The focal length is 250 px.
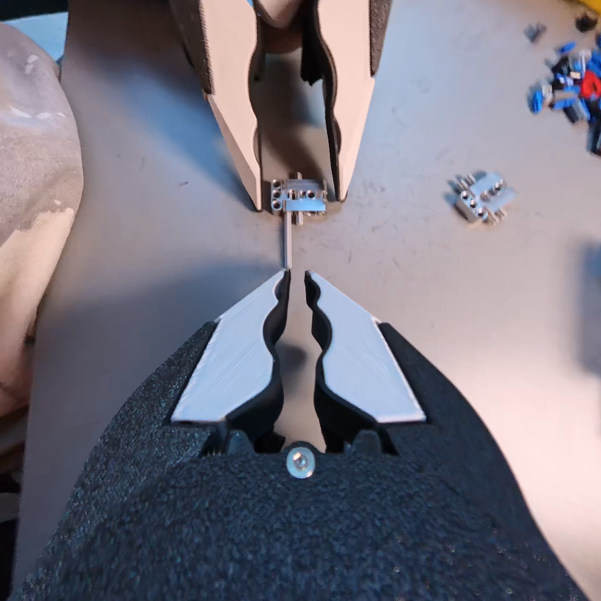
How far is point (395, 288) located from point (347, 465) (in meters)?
0.136

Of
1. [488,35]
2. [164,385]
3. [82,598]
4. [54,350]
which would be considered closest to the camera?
[82,598]

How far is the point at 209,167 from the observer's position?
7.15 inches

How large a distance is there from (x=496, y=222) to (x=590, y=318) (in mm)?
88

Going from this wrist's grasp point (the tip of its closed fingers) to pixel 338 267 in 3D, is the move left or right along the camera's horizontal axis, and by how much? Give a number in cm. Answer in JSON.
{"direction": "right", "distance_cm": 2.6}

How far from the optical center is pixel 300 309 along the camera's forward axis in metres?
0.164

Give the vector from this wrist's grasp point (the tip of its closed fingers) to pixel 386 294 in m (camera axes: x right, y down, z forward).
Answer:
(0.057, 0.011, 0.015)

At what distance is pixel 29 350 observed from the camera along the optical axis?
0.158 meters

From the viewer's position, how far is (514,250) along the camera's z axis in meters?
0.177

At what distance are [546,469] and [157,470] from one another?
0.209m

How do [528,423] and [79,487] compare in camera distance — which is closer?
[79,487]

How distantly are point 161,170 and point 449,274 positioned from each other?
0.702 ft

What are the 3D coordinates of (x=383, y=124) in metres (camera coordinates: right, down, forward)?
(0.064, -0.136, 0.195)

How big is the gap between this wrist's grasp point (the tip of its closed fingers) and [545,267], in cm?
17.2

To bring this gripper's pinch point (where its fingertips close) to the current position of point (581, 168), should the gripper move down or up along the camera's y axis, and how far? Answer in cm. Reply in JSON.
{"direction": "up", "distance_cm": 8.6}

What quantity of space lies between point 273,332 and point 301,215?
0.100m

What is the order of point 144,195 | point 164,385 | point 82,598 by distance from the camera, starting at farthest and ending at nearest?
point 144,195
point 164,385
point 82,598

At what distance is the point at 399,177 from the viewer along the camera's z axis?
7.32 inches

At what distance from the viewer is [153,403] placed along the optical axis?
0.067 metres

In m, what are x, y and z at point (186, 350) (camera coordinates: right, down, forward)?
(-0.038, 0.017, 0.084)

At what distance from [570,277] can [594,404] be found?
3.24 inches

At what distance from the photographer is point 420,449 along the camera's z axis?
5.8 cm

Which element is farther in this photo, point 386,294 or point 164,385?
point 386,294

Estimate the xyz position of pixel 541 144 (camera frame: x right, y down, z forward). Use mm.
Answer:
(188, -121, 196)

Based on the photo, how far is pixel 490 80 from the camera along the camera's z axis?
0.678 feet

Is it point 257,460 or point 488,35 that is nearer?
point 257,460

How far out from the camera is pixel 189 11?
11.3 cm
